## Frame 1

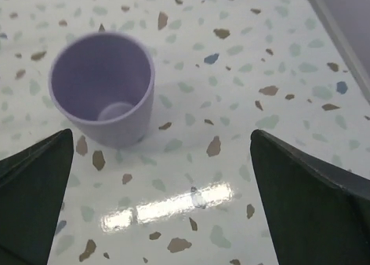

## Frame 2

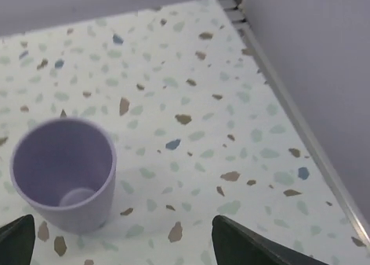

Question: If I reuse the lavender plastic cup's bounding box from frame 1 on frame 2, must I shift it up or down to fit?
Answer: down

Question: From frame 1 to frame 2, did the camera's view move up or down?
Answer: up

